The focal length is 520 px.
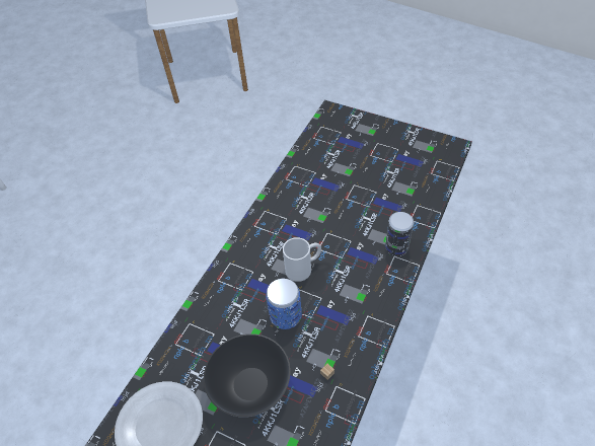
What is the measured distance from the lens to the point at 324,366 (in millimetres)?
1219

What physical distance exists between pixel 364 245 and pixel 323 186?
25.7 centimetres

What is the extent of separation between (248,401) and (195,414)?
123mm

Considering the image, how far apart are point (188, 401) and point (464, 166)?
182.1 cm

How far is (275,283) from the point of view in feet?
4.12

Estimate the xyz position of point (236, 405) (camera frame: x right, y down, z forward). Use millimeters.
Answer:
(-139, 420, 1183)

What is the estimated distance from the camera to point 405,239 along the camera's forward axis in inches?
54.10

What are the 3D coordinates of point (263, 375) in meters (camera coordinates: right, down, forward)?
(-0.082, 0.366, 1.235)

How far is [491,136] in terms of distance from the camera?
2.62m

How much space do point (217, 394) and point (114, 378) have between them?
0.90m

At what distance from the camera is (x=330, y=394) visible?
119.9cm

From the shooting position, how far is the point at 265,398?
47.07 inches

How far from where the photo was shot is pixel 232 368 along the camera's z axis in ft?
4.08

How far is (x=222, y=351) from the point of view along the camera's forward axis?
1.23 m

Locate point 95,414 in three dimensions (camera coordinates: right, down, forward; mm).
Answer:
(-708, 673, 1843)

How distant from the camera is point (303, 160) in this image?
1.69 meters
